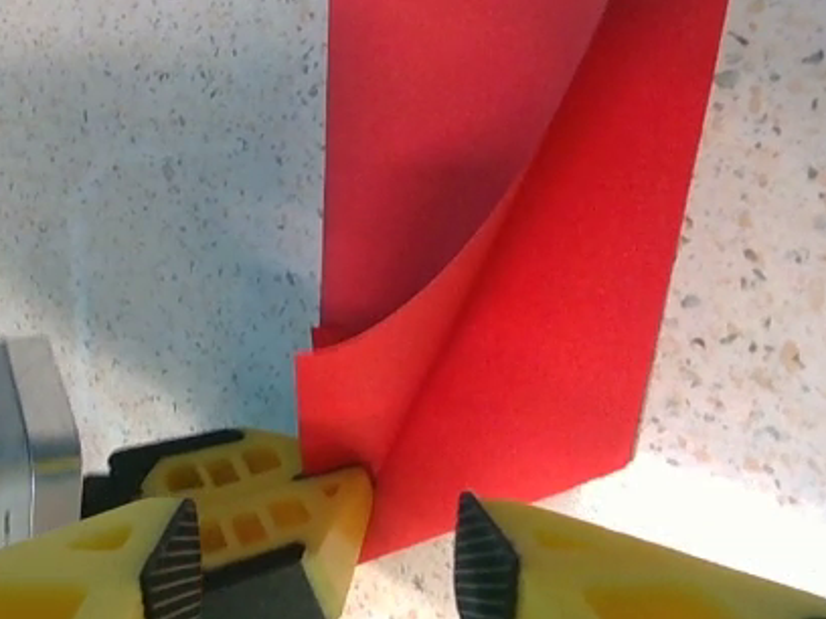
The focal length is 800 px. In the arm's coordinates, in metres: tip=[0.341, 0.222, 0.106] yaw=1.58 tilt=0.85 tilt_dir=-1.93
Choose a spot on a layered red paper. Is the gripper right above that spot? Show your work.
Layered red paper: at (519, 114)
Spot straight below the gripper: (683, 350)
Gap right in the picture: about -0.036 m
Gap up in the picture: about 0.047 m
Picture right, in the arm's axes = (cos(yaw), sin(yaw)) = (cos(1.58), sin(1.58)) = (-0.009, 1.000)
Picture up, in the arm's axes = (-sin(yaw), cos(yaw)) = (-1.000, -0.009)
Move = gap right * picture right + gap up * picture up = -0.036 * (-0.009, 1.000) + 0.047 * (-1.000, -0.009) = (-0.047, -0.036) m
New position = tip + move = (0.341, 0.222) + (-0.047, -0.036) = (0.294, 0.186) m
Distance to move = sqrt((-0.047)^2 + (-0.036)^2) = 0.059 m
Lined up (within 0.02 m)? 0.059 >= 0.02, so no
